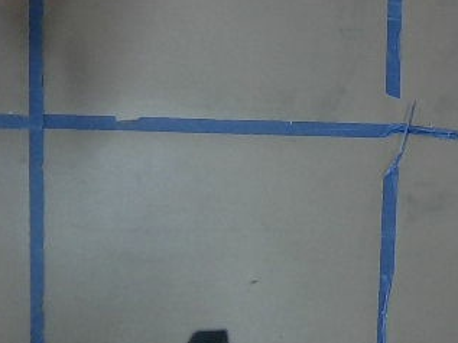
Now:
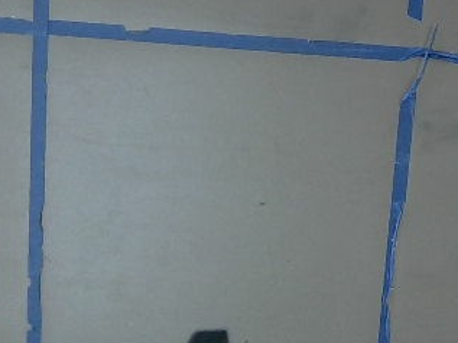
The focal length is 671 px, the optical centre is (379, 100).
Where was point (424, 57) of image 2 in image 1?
[403, 132]
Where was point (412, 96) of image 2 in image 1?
[394, 171]
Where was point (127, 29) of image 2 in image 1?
[118, 119]
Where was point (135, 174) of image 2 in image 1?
[130, 258]
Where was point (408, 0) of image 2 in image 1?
[385, 79]
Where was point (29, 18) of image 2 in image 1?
[25, 113]
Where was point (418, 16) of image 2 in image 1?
[396, 94]
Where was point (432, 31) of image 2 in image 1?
[410, 107]
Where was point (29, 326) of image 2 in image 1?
out of view
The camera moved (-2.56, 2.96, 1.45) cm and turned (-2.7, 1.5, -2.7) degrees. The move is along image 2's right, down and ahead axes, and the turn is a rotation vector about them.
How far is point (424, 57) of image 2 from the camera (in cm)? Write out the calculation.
Match in image 1: (403, 132)
Lens distortion: small
With the camera's turn undone = (403, 132) rotated by (2.7, -1.5, 2.7) degrees = (385, 101)
Parallax in y = 101 − 57 = 44 px
Pixels from centre = 101 − 100 = 1 px
Depth = (focal length × move down − pixels from centre × move ahead) / parallax = (671 × 2.96 − 1 × 1.45) / 44 = (1986.16 − 1.45) / 44 = 1984.71 / 44 = 45.1 cm
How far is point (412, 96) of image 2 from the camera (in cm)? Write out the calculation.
Match in image 1: (394, 171)
Lens distortion: small
With the camera's turn undone = (394, 171) rotated by (2.7, -1.5, 2.7) degrees = (374, 139)
Parallax in y = 139 − 96 = 43 px
Pixels from centre = 139 − 100 = 39 px
Depth = (focal length × move down − pixels from centre × move ahead) / parallax = (671 × 2.96 − 39 × 1.45) / 43 = (1986.16 − 56.55) / 43 = 1929.61 / 43 = 44.9 cm
